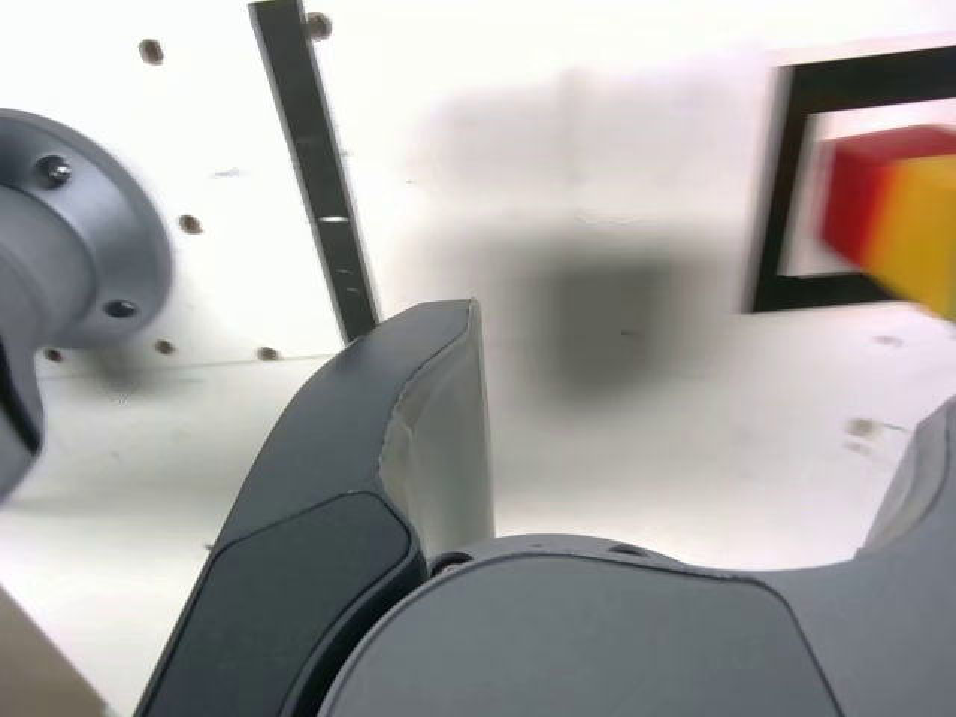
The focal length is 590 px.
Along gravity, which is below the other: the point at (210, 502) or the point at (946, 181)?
the point at (210, 502)
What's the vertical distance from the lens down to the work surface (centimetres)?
24.1 cm
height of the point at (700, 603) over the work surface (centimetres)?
20.8 cm
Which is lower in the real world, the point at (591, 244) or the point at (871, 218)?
the point at (591, 244)
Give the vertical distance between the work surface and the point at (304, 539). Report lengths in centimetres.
19.5 cm
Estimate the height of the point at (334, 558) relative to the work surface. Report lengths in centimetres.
19.8 cm
